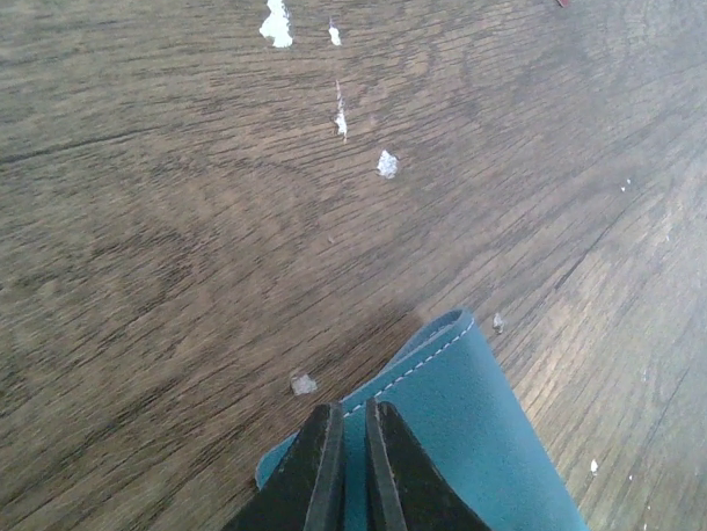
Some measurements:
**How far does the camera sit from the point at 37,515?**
7.4 centimeters.

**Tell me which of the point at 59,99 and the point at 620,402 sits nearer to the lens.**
The point at 59,99.

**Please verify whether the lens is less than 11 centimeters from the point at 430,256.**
No.

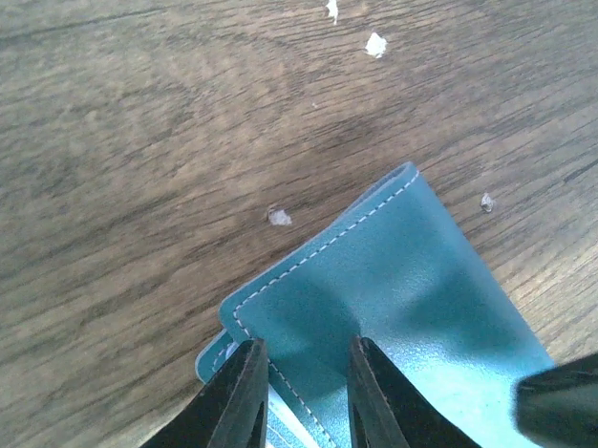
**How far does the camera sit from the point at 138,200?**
9.8 centimeters.

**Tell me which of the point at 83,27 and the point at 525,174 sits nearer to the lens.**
The point at 83,27.

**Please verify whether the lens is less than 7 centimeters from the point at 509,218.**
No.

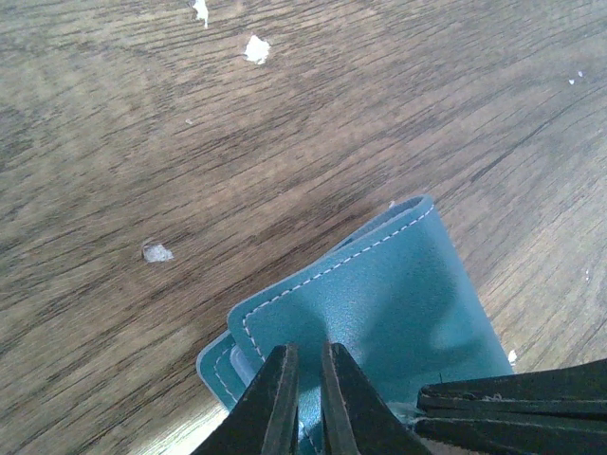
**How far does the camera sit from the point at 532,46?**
15.9 centimeters.

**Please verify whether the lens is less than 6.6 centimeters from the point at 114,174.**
No.

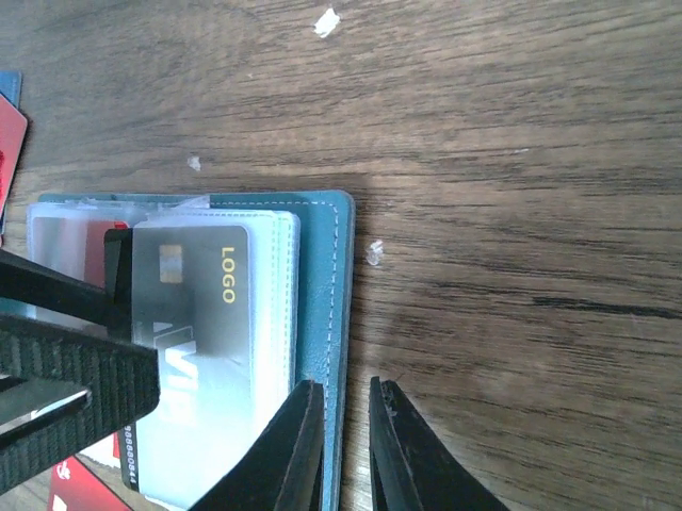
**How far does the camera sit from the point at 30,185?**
20.6 centimeters.

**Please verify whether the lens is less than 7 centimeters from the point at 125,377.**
No.

